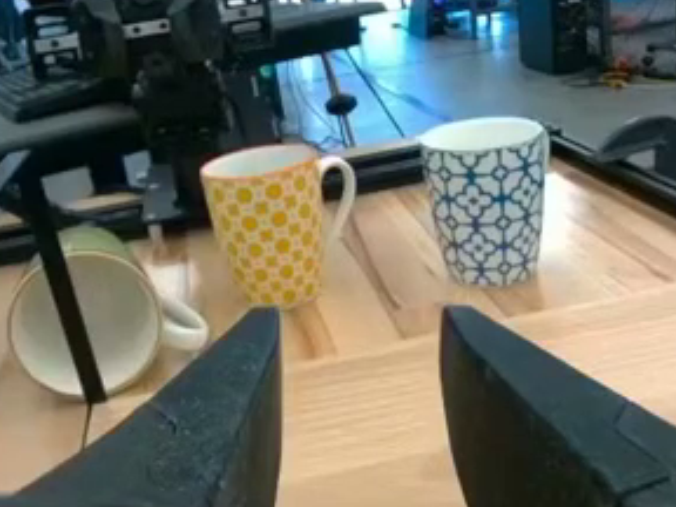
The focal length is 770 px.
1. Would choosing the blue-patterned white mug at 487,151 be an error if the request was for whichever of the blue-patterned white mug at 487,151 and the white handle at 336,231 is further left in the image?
yes
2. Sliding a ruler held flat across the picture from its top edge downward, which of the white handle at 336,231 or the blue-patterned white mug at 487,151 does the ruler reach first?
the blue-patterned white mug
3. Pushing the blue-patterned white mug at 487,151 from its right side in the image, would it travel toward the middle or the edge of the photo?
the middle
